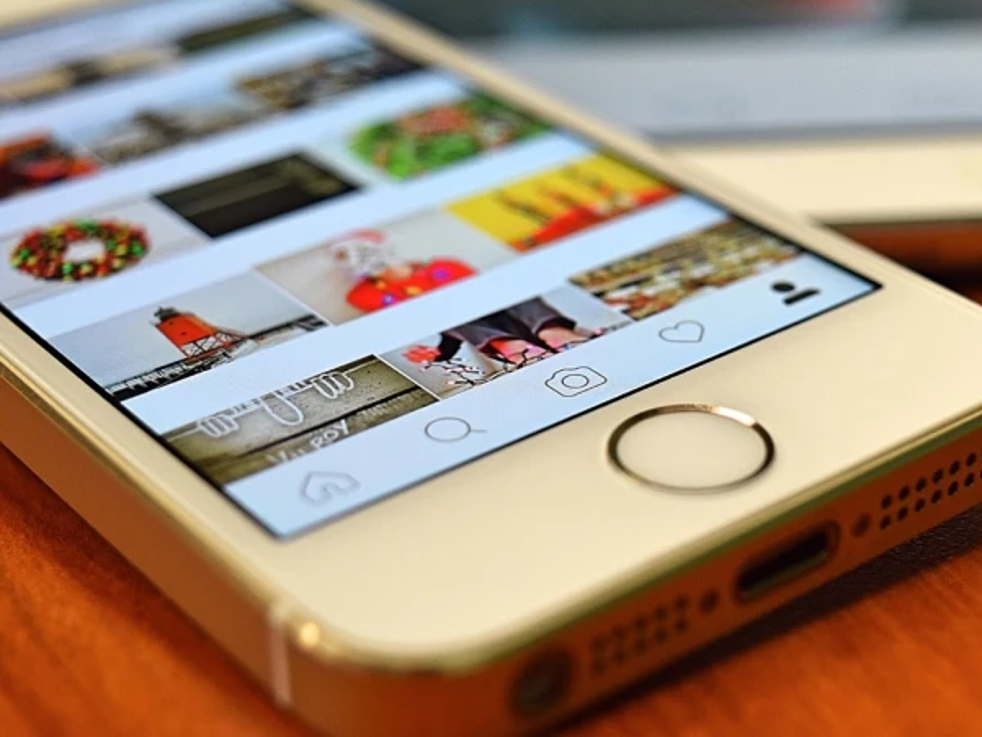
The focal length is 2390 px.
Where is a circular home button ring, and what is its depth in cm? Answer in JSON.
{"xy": [691, 448], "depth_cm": 15.6}
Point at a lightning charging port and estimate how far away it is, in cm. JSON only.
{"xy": [786, 562], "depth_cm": 15.2}
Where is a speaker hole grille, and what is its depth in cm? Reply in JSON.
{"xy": [933, 487], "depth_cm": 15.7}
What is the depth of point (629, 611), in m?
0.144
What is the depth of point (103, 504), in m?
0.156
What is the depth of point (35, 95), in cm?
20.4
